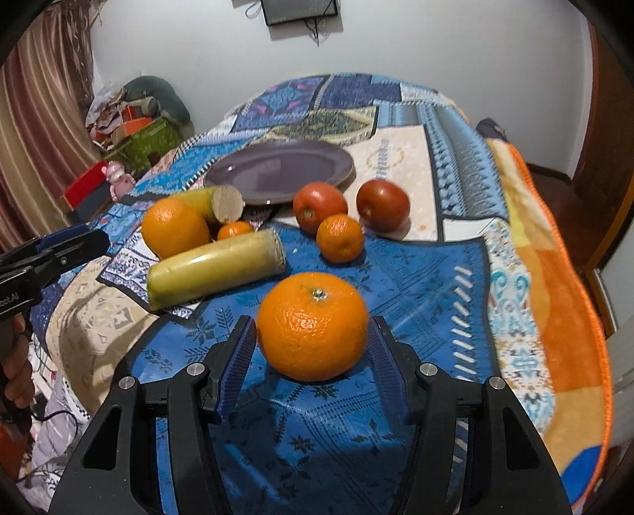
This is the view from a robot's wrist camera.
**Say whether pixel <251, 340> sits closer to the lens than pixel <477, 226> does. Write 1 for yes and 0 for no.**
1

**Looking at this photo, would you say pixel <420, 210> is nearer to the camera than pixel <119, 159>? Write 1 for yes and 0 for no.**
1

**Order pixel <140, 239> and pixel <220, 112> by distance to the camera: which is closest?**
Pixel <140, 239>, by the look of it.

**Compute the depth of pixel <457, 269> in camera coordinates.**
The depth is 165 mm.

